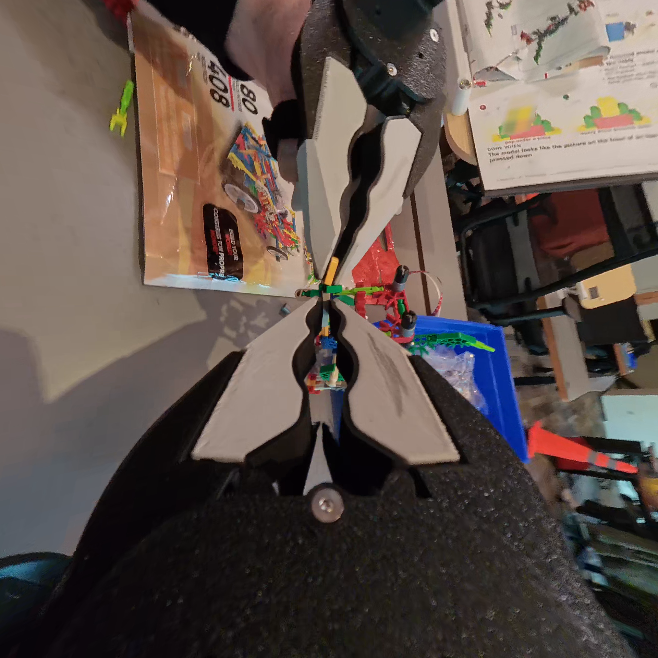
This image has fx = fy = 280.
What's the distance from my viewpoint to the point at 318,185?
13.2 cm
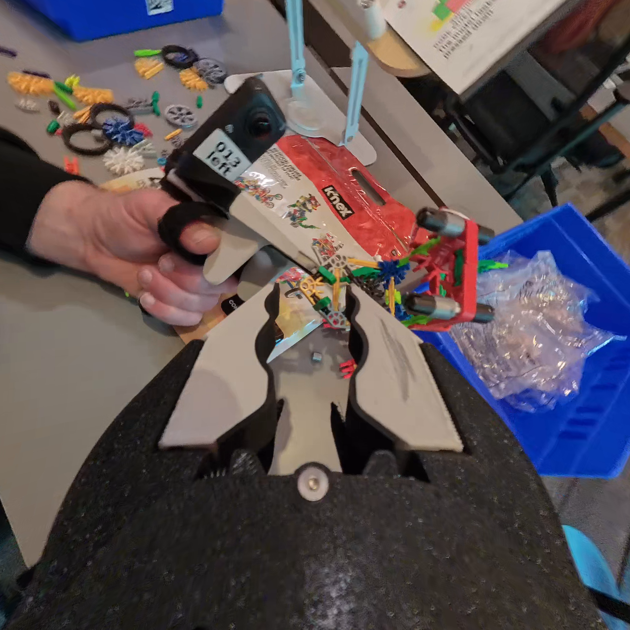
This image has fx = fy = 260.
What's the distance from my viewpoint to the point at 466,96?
22.0 cm
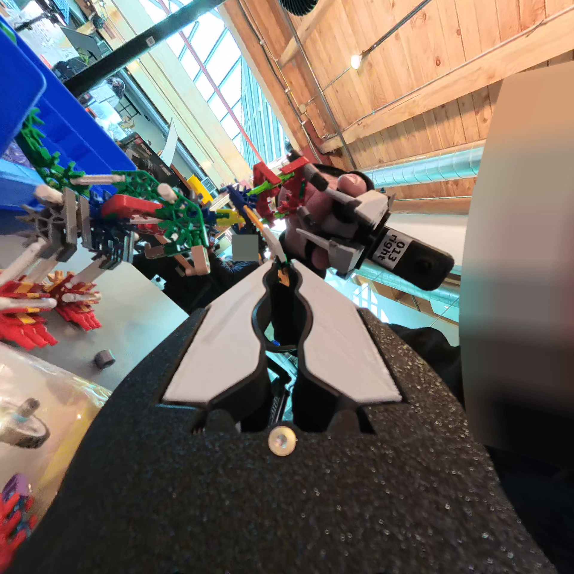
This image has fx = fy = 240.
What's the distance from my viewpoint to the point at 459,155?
178.9 cm
